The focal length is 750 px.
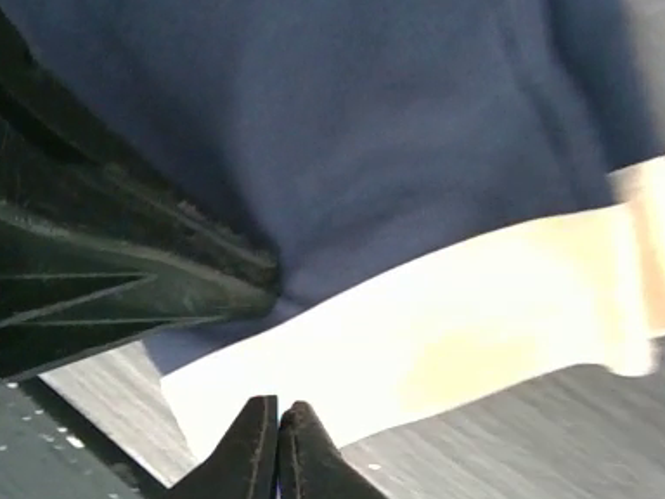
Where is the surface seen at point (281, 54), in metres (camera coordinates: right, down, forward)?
(-0.013, -0.047, 0.186)

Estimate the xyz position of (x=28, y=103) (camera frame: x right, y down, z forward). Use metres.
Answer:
(-0.058, -0.028, 0.142)

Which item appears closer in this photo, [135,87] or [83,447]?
[135,87]

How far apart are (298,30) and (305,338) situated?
0.247 feet

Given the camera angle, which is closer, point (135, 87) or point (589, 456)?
point (589, 456)

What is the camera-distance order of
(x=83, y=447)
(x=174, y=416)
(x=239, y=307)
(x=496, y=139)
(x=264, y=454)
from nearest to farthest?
1. (x=264, y=454)
2. (x=496, y=139)
3. (x=239, y=307)
4. (x=174, y=416)
5. (x=83, y=447)

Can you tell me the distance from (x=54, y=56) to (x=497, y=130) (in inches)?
4.97

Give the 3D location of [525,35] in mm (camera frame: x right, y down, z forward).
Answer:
(40, -44, 162)

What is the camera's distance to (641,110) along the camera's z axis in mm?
159

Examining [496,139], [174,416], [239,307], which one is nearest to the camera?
[496,139]

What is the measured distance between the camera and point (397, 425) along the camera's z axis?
199 mm

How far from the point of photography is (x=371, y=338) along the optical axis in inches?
7.23

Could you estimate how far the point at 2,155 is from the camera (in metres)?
0.130

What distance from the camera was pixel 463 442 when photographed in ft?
0.629

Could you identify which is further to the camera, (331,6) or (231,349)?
(231,349)

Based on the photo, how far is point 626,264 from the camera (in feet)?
0.513

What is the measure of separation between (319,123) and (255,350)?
62mm

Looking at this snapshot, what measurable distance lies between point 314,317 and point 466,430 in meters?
0.049

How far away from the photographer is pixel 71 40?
0.211 m

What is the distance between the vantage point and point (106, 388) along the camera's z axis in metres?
0.240

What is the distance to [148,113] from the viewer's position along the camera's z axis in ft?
0.679

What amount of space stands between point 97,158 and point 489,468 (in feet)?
0.398

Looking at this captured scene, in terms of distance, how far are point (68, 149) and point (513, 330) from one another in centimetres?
10.3
